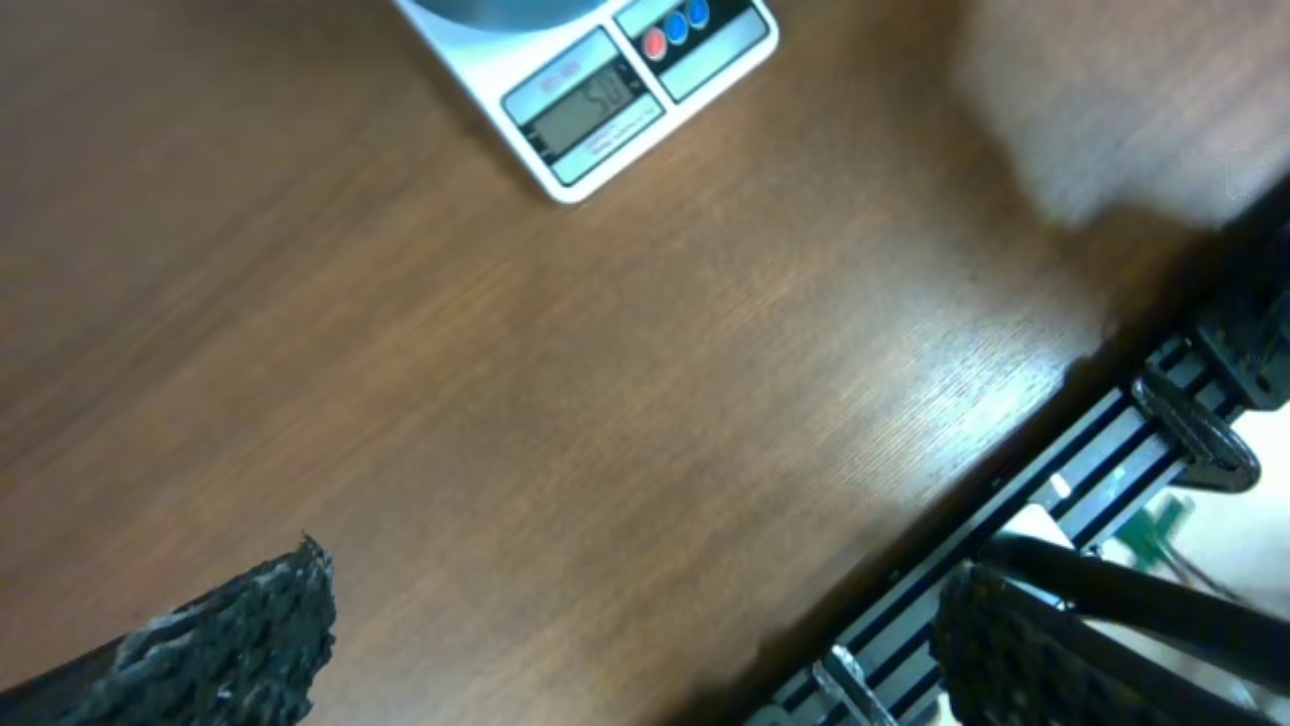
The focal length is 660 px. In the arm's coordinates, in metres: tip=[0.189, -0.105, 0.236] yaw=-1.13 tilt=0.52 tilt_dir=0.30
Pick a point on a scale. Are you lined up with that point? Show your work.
Scale: at (585, 87)
Where the gripper would land: (606, 455)
Offset right in the picture ≈ -0.012 m
Offset up in the picture ≈ 0.187 m
Picture right, in the arm's axes = (cos(yaw), sin(yaw)) = (cos(-1.13), sin(-1.13)) = (0.427, -0.904)
Picture up, in the arm's axes = (-sin(yaw), cos(yaw)) = (0.904, 0.427)
Move = offset right · picture right + offset up · picture up = -0.012 · (0.427, -0.904) + 0.187 · (0.904, 0.427) = (0.164, 0.091) m
Target = tip + move = (0.189, -0.105) + (0.164, 0.091) = (0.353, -0.014) m
Distance to move = √(0.164² + 0.091²) = 0.188 m
Lined up (within 0.02 m)? 0.188 ≥ 0.02, so no
